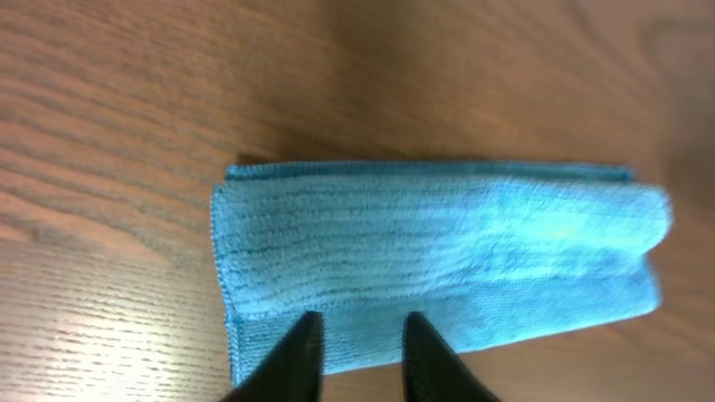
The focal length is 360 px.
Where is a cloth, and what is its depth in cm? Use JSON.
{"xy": [499, 246], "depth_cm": 23.4}
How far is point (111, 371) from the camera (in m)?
0.175
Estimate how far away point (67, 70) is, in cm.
16.9
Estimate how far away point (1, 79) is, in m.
0.161
